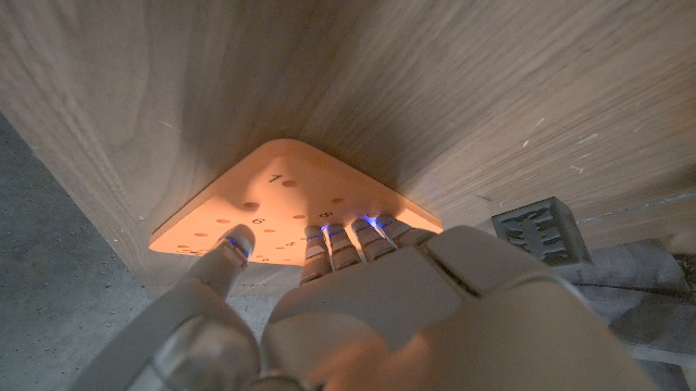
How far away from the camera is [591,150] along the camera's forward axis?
9.7 centimetres

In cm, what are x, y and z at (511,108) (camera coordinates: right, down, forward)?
(5.4, -2.7, 7.8)

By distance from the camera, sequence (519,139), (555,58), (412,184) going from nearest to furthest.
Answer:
(555,58) < (519,139) < (412,184)

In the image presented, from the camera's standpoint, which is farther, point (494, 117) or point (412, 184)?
point (412, 184)

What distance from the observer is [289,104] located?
0.240 feet

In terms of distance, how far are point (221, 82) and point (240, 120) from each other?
0.49 inches

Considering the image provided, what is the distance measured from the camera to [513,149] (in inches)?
3.72

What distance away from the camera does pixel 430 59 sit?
63 millimetres

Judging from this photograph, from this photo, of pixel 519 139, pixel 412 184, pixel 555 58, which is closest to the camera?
pixel 555 58

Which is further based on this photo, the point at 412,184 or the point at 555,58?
the point at 412,184

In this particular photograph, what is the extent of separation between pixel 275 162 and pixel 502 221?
0.13 meters

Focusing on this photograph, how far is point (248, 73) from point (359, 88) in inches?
1.19

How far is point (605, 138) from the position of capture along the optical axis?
0.09 metres

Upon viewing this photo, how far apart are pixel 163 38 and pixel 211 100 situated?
0.02 meters

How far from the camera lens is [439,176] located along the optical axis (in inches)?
4.25

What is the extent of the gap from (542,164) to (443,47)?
7.6 cm

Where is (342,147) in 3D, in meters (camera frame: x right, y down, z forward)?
(0.000, -0.018, 0.089)

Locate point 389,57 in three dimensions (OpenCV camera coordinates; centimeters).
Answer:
(1.2, -3.4, 6.2)

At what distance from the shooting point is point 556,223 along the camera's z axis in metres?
0.13

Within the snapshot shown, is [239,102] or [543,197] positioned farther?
[543,197]

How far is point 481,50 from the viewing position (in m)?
0.06

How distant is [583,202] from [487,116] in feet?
0.34

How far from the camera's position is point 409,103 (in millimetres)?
75
